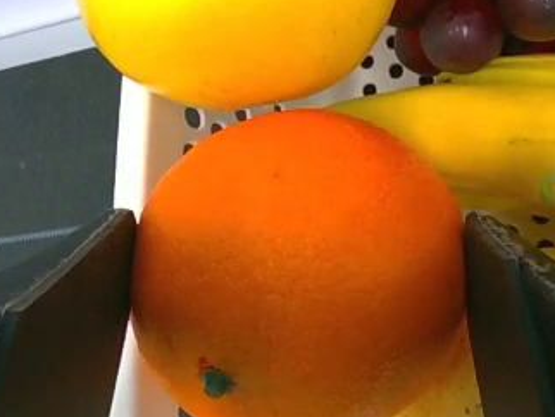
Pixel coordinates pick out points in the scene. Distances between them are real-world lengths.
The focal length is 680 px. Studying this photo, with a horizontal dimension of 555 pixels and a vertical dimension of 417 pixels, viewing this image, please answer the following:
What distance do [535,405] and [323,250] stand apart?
0.137ft

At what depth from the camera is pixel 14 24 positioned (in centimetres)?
31.5

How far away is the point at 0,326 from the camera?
88mm

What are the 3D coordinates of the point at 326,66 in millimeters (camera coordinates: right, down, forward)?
(10, -30, 140)

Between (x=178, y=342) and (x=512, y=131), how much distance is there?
8.4cm

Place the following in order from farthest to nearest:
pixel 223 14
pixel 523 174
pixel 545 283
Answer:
1. pixel 523 174
2. pixel 223 14
3. pixel 545 283

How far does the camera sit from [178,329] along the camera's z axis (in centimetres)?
12.5

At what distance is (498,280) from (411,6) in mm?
74

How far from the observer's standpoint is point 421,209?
0.127 meters

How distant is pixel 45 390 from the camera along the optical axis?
0.331 feet

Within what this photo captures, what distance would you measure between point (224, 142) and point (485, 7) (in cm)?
7.1

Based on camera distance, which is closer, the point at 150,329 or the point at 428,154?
the point at 150,329

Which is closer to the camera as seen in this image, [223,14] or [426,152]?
[223,14]

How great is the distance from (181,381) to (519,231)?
0.277 ft

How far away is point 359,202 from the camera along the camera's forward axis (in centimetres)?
12.2

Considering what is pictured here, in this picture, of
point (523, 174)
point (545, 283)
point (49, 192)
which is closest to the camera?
point (545, 283)

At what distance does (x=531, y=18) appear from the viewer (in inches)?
5.88

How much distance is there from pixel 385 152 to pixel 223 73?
0.036 m

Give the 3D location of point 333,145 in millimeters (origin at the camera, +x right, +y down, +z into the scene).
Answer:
(11, -12, 129)

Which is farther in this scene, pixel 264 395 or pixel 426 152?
pixel 426 152

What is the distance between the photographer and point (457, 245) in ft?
0.436

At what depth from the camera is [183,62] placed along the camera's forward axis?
13.3cm

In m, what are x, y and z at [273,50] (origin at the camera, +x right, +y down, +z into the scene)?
(-0.001, -0.031, 0.132)
